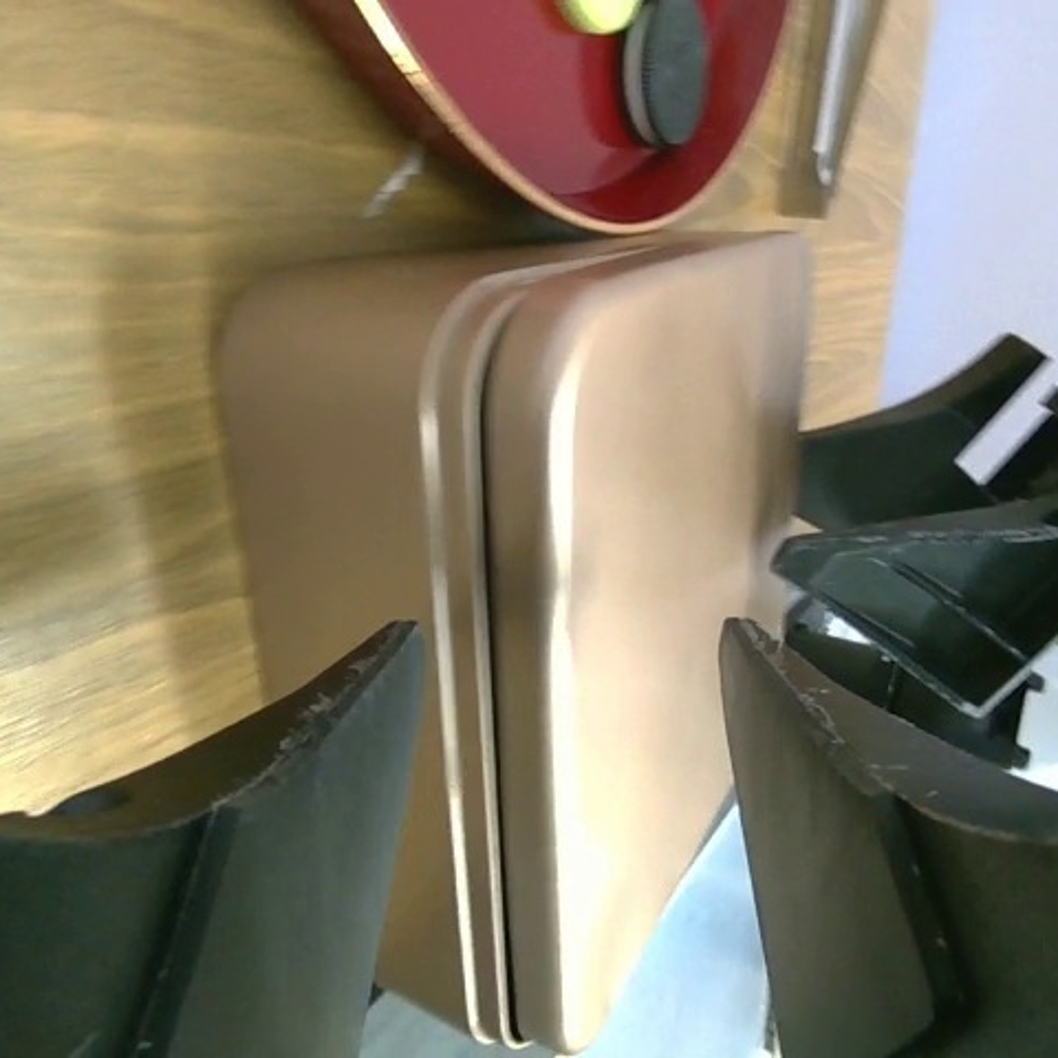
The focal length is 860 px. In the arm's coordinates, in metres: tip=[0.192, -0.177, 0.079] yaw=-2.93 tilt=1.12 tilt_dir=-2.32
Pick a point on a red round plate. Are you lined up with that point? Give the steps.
Red round plate: at (494, 82)
Going straight down, the gripper lands at: (495, 619)
Gap right in the picture ≈ 0.084 m
Gap up in the picture ≈ 0.103 m
Picture right, in the arm's axes = (cos(yaw), sin(yaw)) = (cos(-2.93), sin(-2.93)) = (-0.978, -0.210)
Picture up, in the arm's axes = (-sin(yaw), cos(yaw)) = (0.210, -0.978)
Move = gap right × picture right + gap up × picture up = 0.084 × (-0.978, -0.210) + 0.103 × (0.210, -0.978) = (-0.061, -0.118) m
Target = tip + move = (0.192, -0.177) + (-0.061, -0.118) = (0.131, -0.295) m
Length of the move = √((-0.061)² + (-0.118)²) = 0.133 m
Lined up (within 0.02 m)? 0.133 ≥ 0.02, so no
